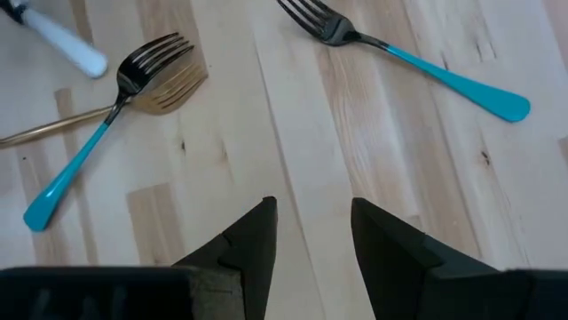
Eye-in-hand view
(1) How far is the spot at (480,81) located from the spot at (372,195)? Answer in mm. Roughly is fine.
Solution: approximately 118 millimetres
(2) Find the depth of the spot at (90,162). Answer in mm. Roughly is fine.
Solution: approximately 238 millimetres
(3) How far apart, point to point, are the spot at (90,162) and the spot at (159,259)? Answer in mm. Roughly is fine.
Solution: approximately 99 millimetres
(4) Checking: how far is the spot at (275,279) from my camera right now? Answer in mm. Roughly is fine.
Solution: approximately 220 millimetres
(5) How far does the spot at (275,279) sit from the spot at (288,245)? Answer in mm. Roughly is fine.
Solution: approximately 28 millimetres
